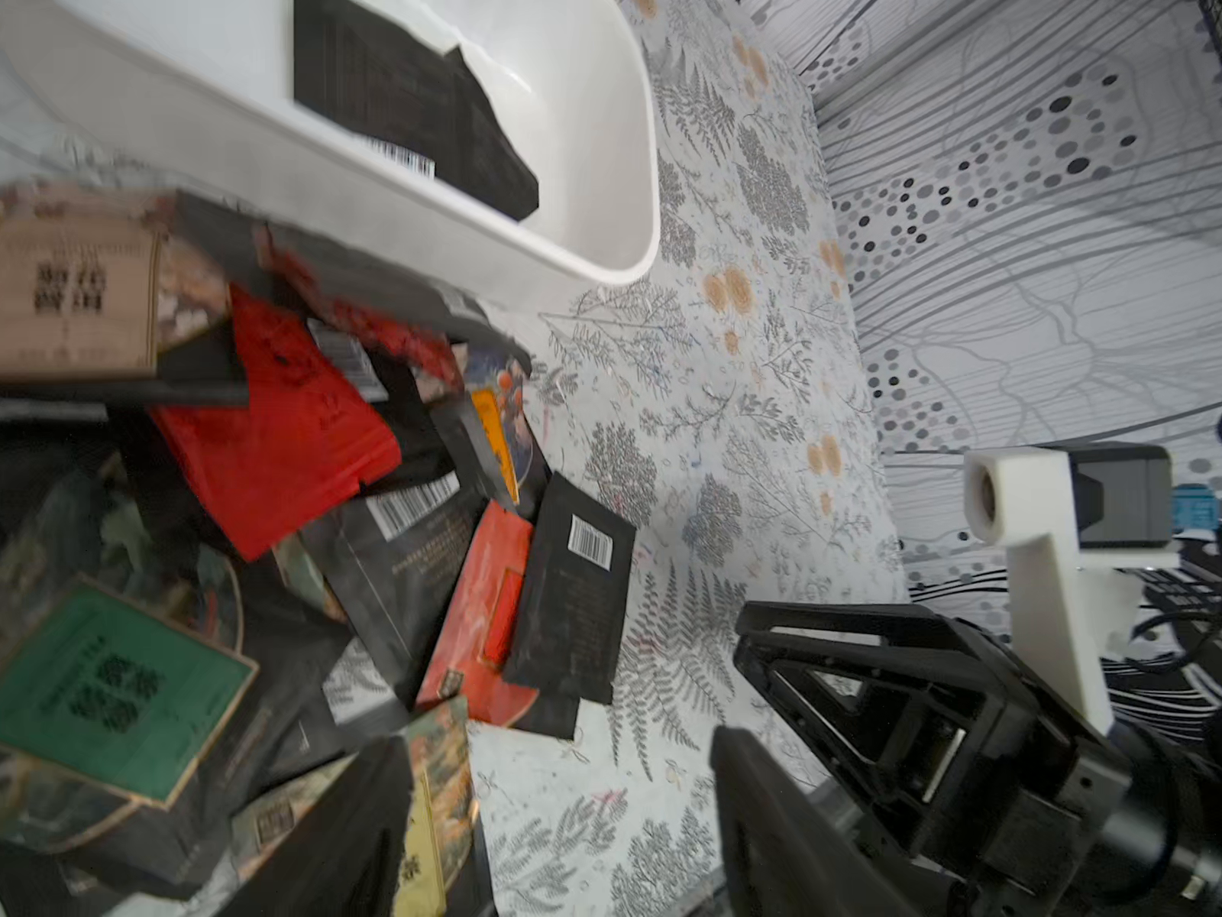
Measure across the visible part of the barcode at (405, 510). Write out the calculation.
True size ≈ 2.8 cm
Edge pixels: (375, 520), (448, 498)
Apparent size = √((448 - 375)² + (520 - 498)²) = 76 px
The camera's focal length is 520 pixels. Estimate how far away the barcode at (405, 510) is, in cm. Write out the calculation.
Depth = focal length · true size / apparent size = 520 · 2.8 / 76 = 19.2 cm
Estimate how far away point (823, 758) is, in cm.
19.4
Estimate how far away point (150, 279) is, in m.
0.143
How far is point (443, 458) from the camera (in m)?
0.188
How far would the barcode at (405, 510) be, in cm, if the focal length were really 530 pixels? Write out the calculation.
Depth = focal length · true size / apparent size = 530 · 2.8 / 76 = 19.5 cm
